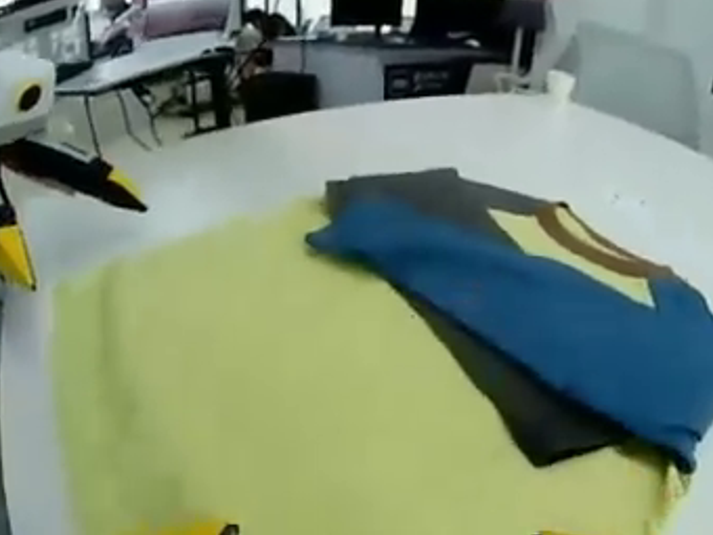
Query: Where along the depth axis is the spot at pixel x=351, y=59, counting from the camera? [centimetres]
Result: Around 223.2 centimetres.
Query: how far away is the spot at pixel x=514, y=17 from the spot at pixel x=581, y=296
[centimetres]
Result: Around 258.1 centimetres.
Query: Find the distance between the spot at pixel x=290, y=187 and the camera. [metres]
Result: About 0.432 metres.
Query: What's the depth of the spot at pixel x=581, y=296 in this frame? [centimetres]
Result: The spot at pixel x=581, y=296 sits about 27.1 centimetres away.
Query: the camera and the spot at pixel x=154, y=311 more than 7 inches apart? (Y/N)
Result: Y
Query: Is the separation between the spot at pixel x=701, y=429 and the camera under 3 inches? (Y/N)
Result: N
